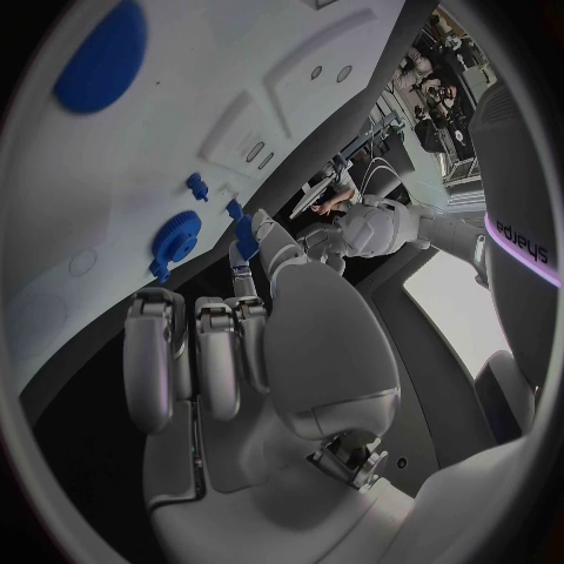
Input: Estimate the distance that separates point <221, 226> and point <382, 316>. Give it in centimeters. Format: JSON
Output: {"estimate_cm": 255.9}
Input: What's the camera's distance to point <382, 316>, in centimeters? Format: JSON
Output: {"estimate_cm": 210.2}
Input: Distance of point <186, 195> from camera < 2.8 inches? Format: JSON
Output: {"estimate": false}
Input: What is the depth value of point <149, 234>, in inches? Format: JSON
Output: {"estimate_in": 4.5}
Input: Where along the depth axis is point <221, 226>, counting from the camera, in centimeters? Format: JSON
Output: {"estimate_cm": 26.7}
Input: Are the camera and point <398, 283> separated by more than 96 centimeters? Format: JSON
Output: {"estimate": true}
